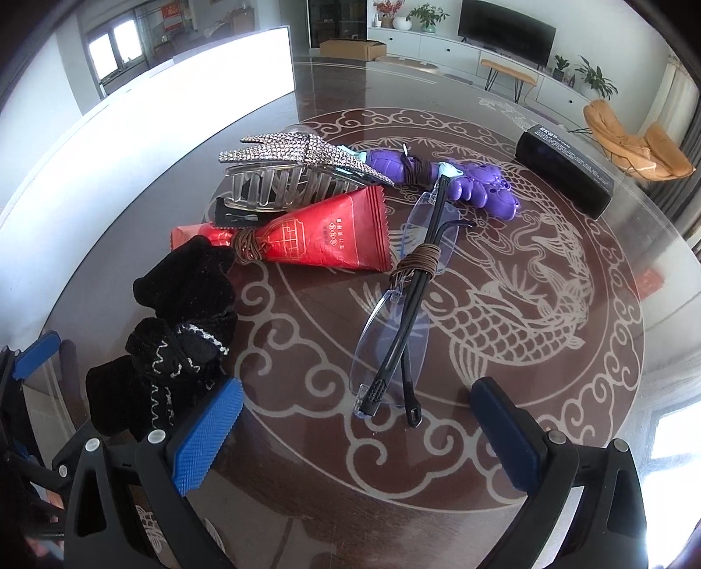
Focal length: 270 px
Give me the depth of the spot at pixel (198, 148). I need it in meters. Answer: 0.210m
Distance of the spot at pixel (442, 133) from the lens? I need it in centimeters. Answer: 21.2cm
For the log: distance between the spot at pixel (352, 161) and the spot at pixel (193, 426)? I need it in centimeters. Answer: 12.9cm
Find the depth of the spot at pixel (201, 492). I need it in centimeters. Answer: 8.7cm
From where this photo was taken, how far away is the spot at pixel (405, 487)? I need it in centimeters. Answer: 9.2cm
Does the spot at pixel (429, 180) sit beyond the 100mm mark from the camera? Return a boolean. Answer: True
